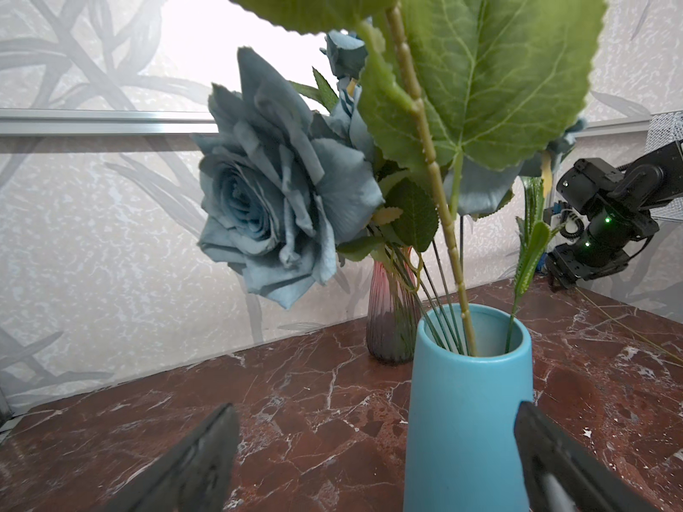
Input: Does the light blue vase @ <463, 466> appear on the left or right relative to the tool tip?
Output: Right.
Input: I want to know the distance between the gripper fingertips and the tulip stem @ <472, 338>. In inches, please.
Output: 3.1 inches.
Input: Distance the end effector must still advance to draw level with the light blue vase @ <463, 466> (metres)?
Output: 0.032 metres.
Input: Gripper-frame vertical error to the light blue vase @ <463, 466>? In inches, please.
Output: Down by 3.4 inches.
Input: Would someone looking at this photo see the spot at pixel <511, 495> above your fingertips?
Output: No.
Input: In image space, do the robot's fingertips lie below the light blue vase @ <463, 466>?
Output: No.
